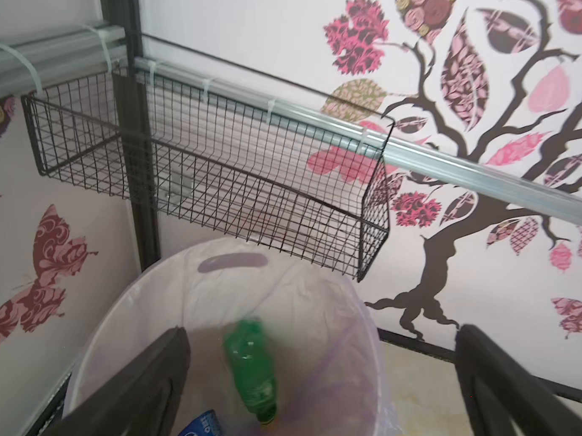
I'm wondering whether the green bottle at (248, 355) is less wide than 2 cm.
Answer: no
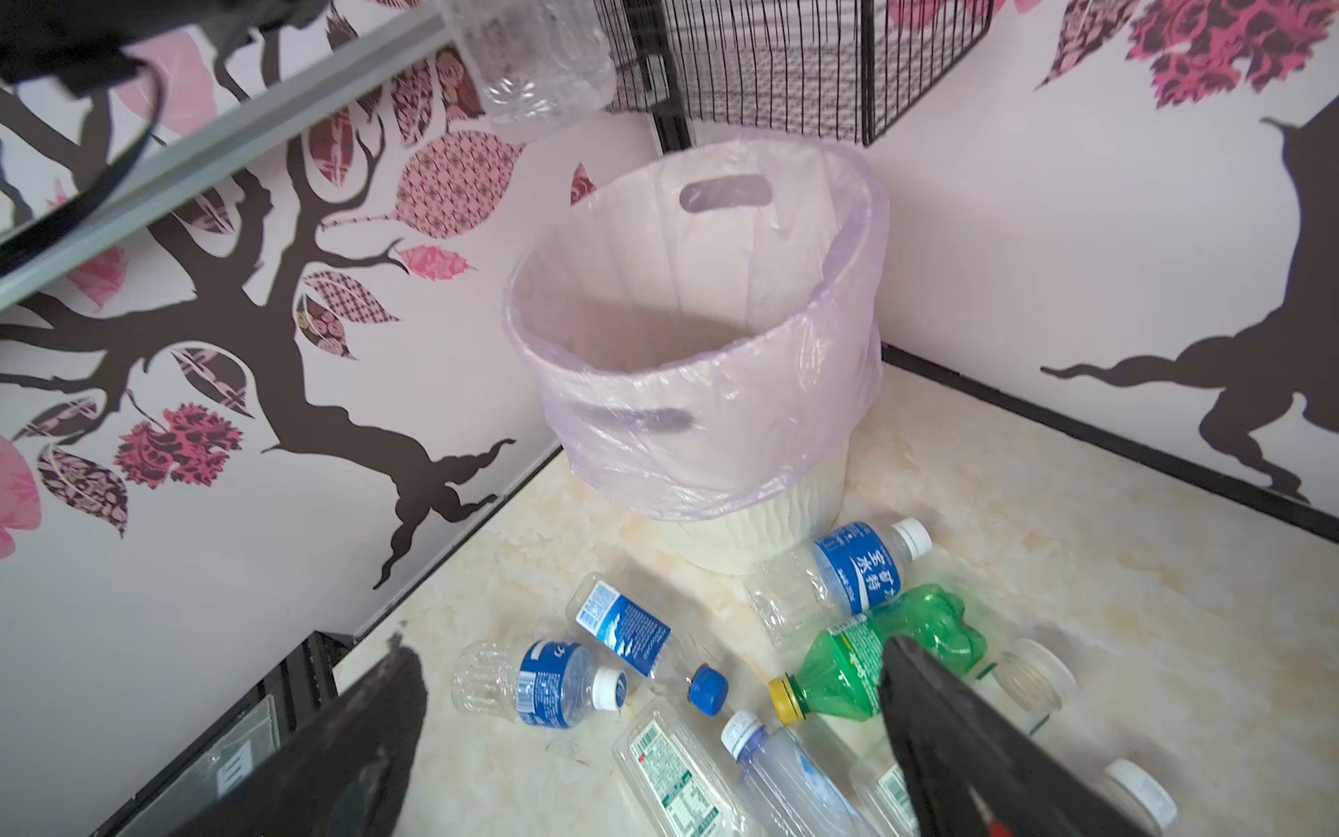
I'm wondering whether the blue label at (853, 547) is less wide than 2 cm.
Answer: no
